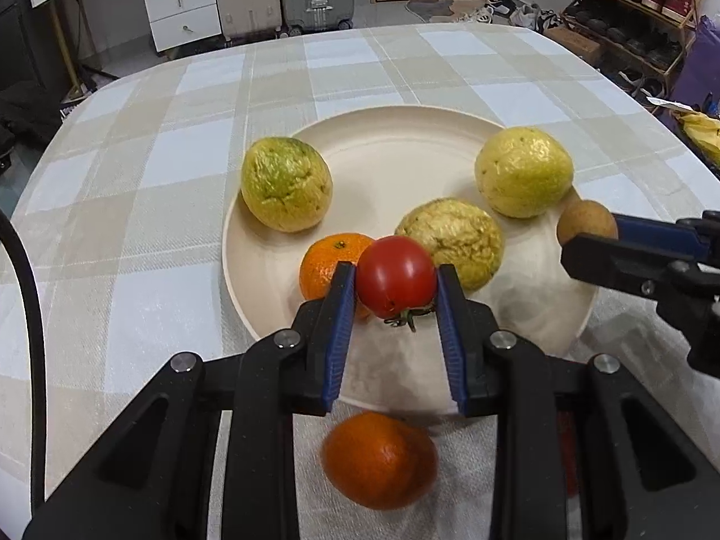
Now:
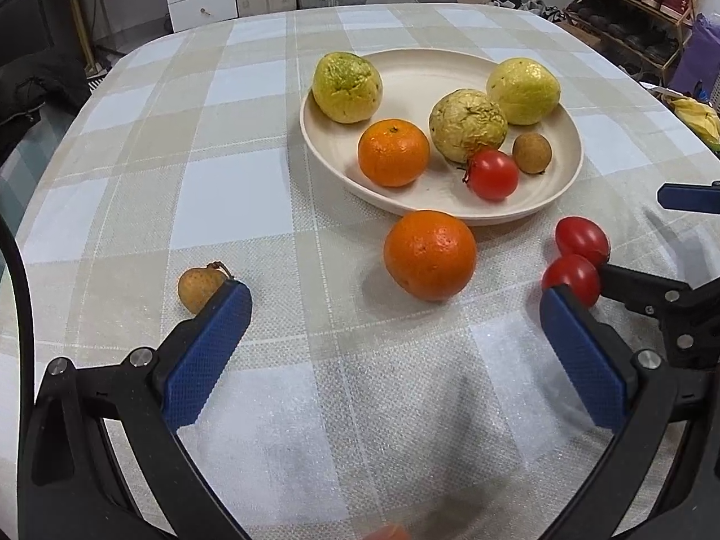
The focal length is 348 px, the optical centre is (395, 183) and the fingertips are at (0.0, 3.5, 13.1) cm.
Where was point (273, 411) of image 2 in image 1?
out of view
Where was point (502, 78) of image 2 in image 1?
[496, 162]
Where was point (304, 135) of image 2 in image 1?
[225, 264]
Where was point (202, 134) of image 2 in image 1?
[134, 231]
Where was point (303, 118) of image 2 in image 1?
[227, 232]
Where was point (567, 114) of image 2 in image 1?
[580, 199]
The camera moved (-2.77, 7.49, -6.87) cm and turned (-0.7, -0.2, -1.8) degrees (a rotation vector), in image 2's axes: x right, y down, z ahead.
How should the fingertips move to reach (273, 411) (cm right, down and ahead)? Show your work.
Same point in image 1: out of view, so can't triangulate
Depth ≈ 13.6 cm
Right of the camera ≈ -6.0 cm
Down from the camera ≈ 11.2 cm
Offset = (right, down, depth) - fingertips = (-6.0, 11.2, 13.6) - (0.0, 3.5, 13.1) = (-6.0, 7.7, 0.5) cm
Between the fingers? no
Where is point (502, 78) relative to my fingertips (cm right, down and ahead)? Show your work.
Same point in image 1: (496, 162)
Lens distortion: too large to triangulate
Depth ≈ 27.7 cm
Right of the camera ≈ 9.1 cm
Down from the camera ≈ -9.0 cm
Offset = (right, down, depth) - fingertips = (9.1, -9.0, 27.7) - (0.0, 3.5, 13.1) = (9.1, -12.5, 14.6) cm
Between the fingers? no
